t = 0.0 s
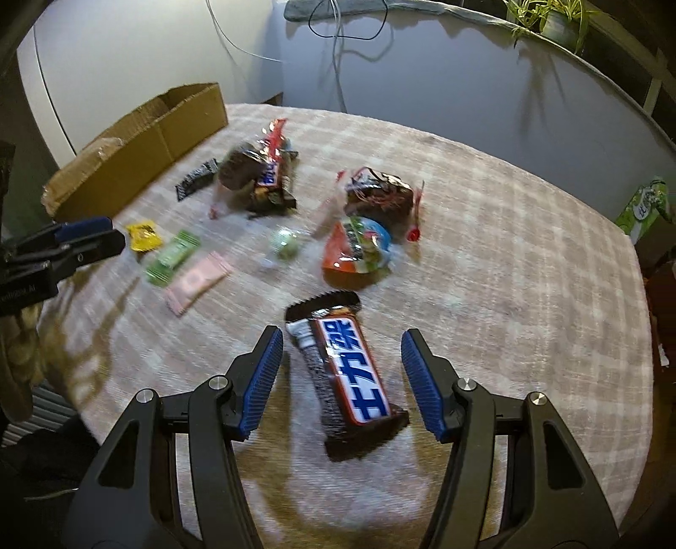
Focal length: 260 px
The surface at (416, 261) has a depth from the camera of 6 inches.
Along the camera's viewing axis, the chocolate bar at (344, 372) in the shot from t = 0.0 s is 4 inches out.
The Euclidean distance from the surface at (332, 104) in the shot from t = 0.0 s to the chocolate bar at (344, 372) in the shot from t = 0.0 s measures 30 inches.
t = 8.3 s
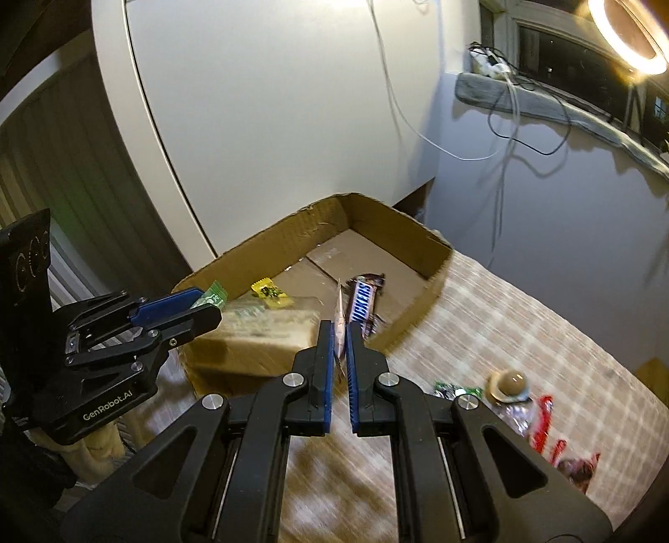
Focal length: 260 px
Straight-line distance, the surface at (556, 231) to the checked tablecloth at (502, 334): 19 inches.
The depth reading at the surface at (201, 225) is 12 inches.
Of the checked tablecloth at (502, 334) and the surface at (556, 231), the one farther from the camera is the surface at (556, 231).
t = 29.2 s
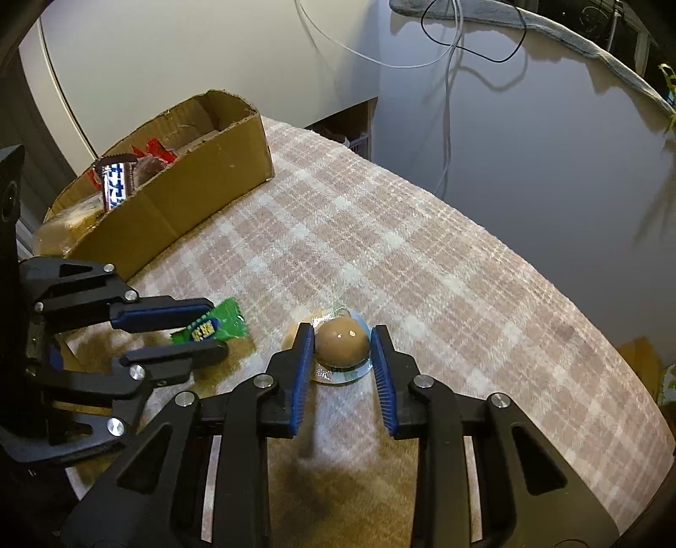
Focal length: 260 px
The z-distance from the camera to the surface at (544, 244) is 18 inches.
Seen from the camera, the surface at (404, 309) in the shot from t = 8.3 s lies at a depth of 8 inches.
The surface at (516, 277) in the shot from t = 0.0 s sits 6 inches from the camera.
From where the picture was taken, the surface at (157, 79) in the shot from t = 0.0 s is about 13 inches away.
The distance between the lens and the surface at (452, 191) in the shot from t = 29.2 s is 24 inches.
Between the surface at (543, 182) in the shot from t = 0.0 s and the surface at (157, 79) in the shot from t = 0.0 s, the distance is 26 inches.
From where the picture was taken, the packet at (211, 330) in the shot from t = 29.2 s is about 5 inches away.
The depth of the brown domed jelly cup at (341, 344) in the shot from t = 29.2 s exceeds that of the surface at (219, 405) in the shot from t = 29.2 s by 2 inches.
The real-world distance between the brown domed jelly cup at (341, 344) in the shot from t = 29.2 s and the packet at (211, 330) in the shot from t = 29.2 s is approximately 3 inches.
